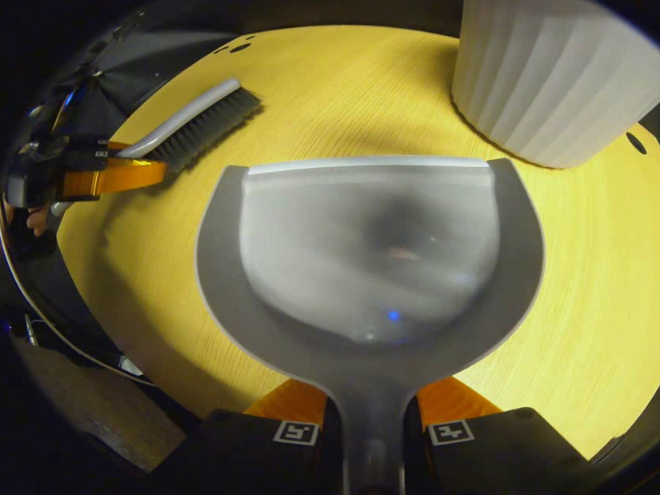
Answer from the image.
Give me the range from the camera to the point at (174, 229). 23.4 centimetres
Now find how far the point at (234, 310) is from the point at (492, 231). 17.1 centimetres
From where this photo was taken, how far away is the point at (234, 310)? 13.6 centimetres
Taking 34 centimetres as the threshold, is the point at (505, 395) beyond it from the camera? no
